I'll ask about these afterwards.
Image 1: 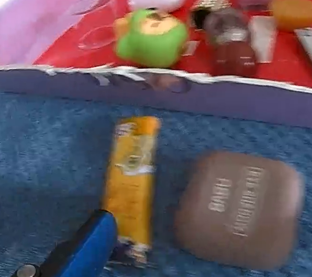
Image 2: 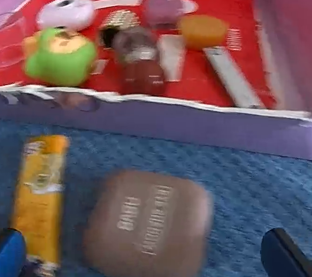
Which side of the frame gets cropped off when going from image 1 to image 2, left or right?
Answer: left
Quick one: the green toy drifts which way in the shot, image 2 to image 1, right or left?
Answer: right
